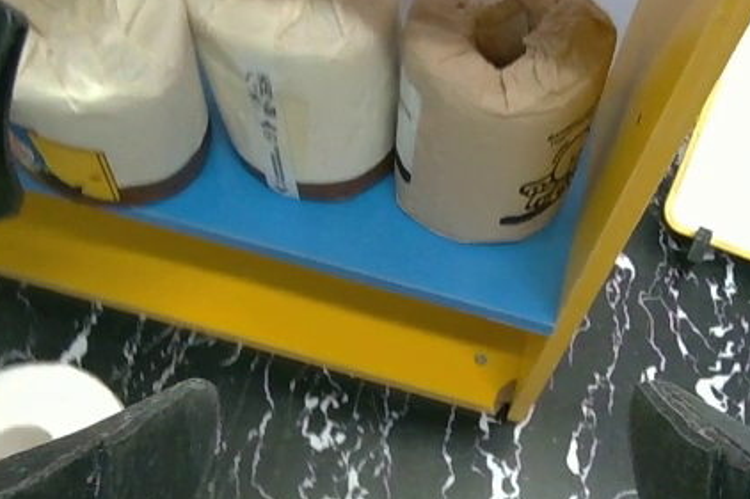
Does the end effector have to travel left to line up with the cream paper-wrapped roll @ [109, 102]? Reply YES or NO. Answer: YES.
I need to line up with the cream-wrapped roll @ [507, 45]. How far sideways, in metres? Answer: I need to move sideways to line up with the cream-wrapped roll @ [507, 45], and the move is 0.036 m right.
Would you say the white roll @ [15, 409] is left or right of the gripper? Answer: With respect to the fingers, the white roll @ [15, 409] is located on the left.
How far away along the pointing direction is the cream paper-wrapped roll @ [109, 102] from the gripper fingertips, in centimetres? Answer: Counting only the direction the gripper points, the cream paper-wrapped roll @ [109, 102] is ahead of the jaw tips by 18.5 cm.
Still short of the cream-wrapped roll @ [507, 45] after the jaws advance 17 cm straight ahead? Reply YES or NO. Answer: YES.
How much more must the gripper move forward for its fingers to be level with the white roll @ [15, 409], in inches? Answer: The approach depth from the fingertips to the white roll @ [15, 409] is about 4.7 in.
